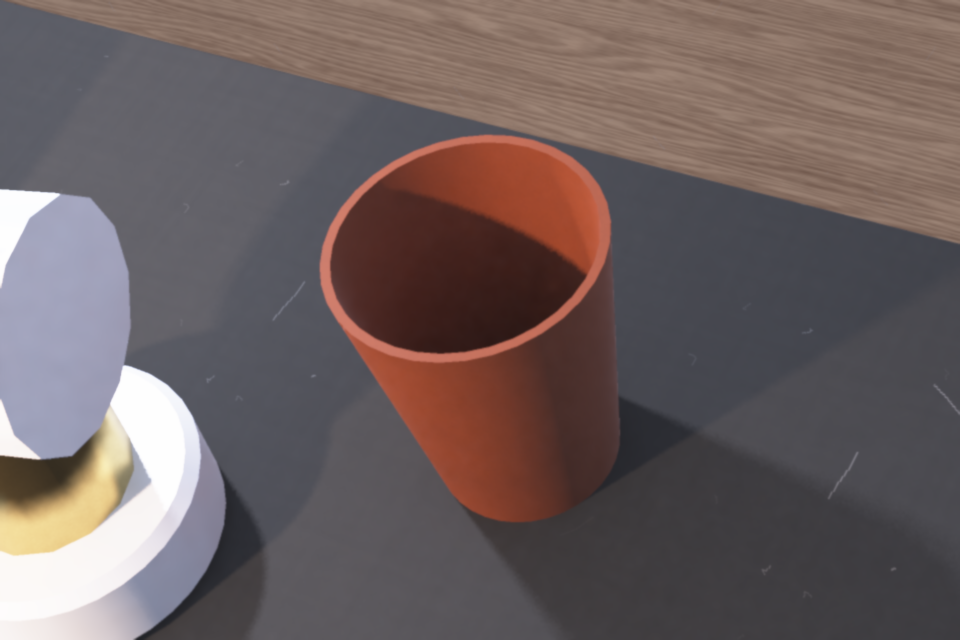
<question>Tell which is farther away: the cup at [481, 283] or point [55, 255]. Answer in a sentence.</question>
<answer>Between the cup at [481, 283] and point [55, 255], the more distant from the lens is the cup at [481, 283].</answer>
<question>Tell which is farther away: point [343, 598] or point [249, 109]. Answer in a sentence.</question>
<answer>Between point [343, 598] and point [249, 109], the more distant from the lens is point [249, 109].</answer>
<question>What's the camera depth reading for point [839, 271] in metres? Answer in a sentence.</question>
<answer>Looking through the camera, point [839, 271] is about 0.682 metres away.</answer>
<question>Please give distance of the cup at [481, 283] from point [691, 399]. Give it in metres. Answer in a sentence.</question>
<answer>The straight-line distance between the cup at [481, 283] and point [691, 399] is 0.079 metres.</answer>
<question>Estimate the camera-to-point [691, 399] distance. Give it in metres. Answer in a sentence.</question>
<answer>Seen from the camera, point [691, 399] lies at a depth of 0.661 metres.</answer>
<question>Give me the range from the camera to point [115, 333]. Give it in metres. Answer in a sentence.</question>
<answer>Looking through the camera, point [115, 333] is about 0.601 metres away.</answer>
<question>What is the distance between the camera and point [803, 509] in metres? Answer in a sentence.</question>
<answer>The distance from the camera to point [803, 509] is 0.627 metres.</answer>
